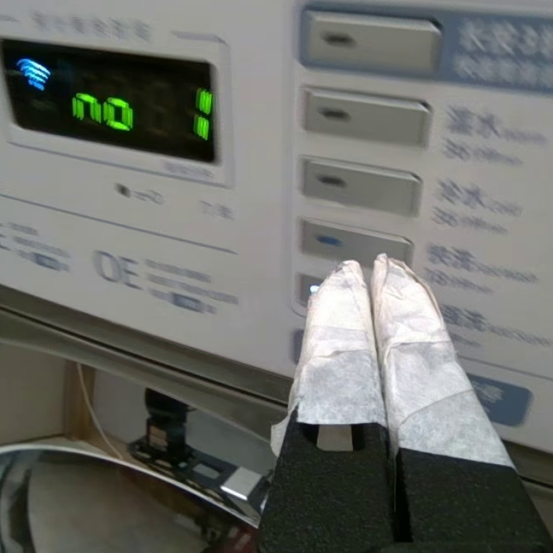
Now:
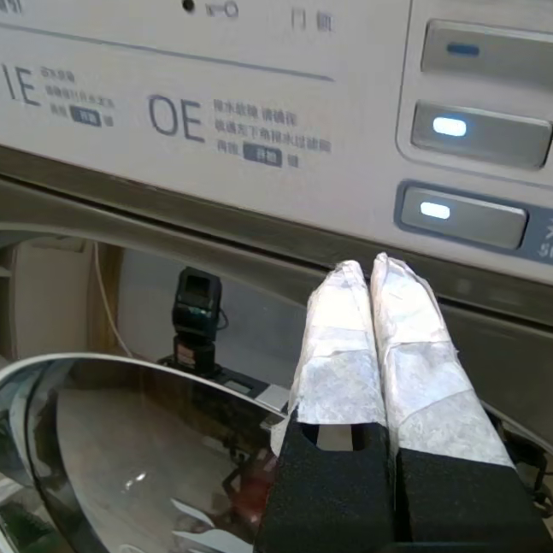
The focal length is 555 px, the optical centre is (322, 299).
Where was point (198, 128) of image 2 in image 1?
[135, 279]
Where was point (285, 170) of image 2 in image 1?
[205, 315]
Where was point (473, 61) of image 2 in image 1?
[337, 248]
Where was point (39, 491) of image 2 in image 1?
out of view
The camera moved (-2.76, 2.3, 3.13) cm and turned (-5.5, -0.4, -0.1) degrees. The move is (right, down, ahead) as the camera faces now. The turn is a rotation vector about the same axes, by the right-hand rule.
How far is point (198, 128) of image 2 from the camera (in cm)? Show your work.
In image 1: (135, 279)
Lens distortion: small
Without the rotation = (135, 279) rotated by (5.5, 0.4, 0.1) degrees = (138, 225)
Disparity in y = 225 − 128 = 97 px
Pixels from centre = 225 − 299 = -74 px
Depth = (focal length × move down − pixels from centre × move ahead) / disparity = (555 × 2.3 − (-74) × 3.13) / 97 = (1276.5 − (-231.62)) / 97 = 1508.12 / 97 = 15.5 cm
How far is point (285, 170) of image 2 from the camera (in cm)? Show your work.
In image 1: (205, 315)
Lens distortion: small
Without the rotation = (205, 315) rotated by (5.5, 0.4, 0.1) degrees = (209, 261)
Disparity in y = 261 − 170 = 91 px
Pixels from centre = 261 − 299 = -38 px
Depth = (focal length × move down − pixels from centre × move ahead) / disparity = (555 × 2.3 − (-38) × 3.13) / 91 = (1276.5 − (-118.94)) / 91 = 1395.44 / 91 = 15.3 cm
